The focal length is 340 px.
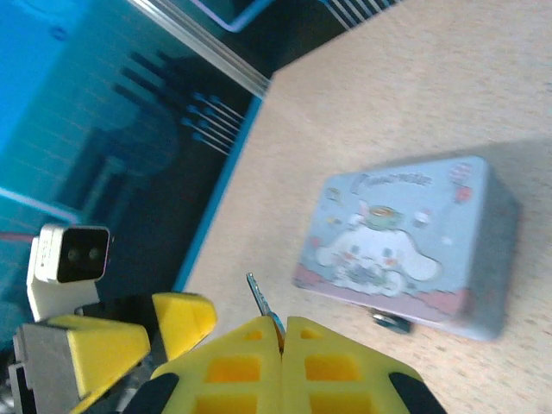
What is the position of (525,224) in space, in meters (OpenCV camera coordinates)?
(0.205, 0.012, 0.275)

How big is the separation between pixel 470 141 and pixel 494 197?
0.409 ft

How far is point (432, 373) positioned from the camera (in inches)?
11.11

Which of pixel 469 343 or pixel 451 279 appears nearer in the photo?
pixel 451 279

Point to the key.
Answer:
[258, 297]

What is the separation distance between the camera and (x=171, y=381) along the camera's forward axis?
61mm

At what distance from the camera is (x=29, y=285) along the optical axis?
0.768 ft

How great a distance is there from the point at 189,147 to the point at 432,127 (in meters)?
0.588

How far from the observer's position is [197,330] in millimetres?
265

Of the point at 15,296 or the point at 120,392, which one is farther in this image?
the point at 15,296

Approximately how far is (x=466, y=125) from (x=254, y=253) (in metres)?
0.363

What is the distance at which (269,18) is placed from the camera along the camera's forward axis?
2.312 ft

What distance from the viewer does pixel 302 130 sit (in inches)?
24.81

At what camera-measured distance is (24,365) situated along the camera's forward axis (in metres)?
0.192

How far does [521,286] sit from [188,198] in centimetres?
70.2

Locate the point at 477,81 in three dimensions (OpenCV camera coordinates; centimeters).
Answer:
(22.3, -14.4, 37.2)

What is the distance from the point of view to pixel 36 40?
65.1cm

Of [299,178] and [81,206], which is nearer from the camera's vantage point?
[299,178]
